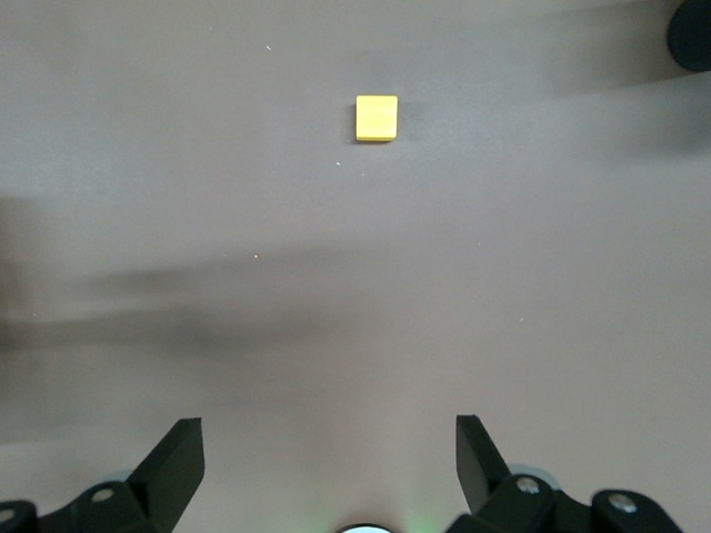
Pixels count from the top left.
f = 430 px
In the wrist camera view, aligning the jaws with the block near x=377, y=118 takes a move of 3.8 centimetres right and 20.0 centimetres up.
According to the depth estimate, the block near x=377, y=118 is 52.5 centimetres from the camera.
